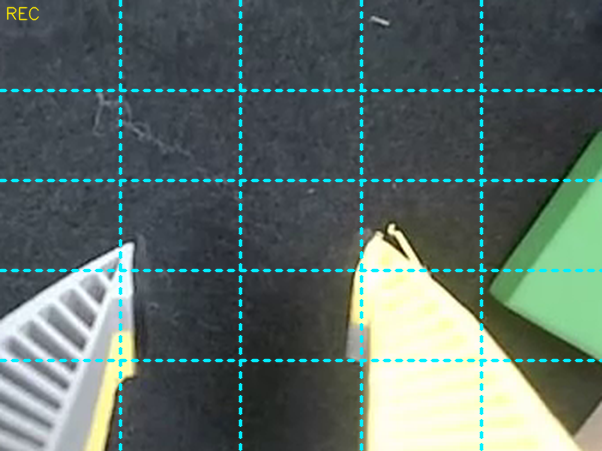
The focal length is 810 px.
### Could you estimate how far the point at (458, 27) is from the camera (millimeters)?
142 millimeters

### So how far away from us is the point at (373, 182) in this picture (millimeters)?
149 millimeters

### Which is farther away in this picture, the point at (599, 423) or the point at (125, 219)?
the point at (599, 423)

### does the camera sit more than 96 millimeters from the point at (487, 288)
yep

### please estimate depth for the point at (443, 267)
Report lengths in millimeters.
156 millimeters

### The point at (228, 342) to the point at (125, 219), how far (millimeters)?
31 millimeters

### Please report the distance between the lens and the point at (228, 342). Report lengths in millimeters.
155 millimeters

